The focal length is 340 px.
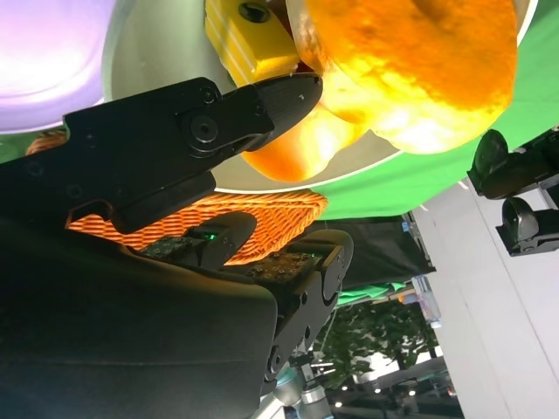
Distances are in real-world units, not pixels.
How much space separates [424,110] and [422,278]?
1.17m

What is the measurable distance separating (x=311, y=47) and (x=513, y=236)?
0.23 meters

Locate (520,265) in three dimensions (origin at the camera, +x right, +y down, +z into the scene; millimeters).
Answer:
(1466, 354, 2085)

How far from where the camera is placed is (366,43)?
112 mm

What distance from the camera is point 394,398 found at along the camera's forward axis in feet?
19.84

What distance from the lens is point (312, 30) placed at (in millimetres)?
115

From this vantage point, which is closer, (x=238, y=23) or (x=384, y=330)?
(x=238, y=23)

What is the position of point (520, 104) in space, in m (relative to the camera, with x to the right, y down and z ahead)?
(0.288, -0.128, 0.409)

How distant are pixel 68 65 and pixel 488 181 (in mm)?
309

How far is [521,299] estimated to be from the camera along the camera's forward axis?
2080mm

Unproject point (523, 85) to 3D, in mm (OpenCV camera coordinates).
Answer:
(265, -137, 370)

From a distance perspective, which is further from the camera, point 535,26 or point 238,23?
point 535,26

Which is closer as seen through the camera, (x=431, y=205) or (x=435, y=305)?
(x=435, y=305)

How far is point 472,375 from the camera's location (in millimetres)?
2370

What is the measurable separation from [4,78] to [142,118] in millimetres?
199

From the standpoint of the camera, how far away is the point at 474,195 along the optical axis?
2336mm

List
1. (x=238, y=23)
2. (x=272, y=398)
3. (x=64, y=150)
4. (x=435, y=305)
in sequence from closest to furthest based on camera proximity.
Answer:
(x=64, y=150)
(x=238, y=23)
(x=435, y=305)
(x=272, y=398)

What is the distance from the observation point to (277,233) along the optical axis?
0.43 m

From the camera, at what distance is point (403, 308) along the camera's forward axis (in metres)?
4.43

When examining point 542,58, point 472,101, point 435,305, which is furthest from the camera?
point 435,305

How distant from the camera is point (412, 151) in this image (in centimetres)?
14.6

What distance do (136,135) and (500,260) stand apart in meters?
2.59
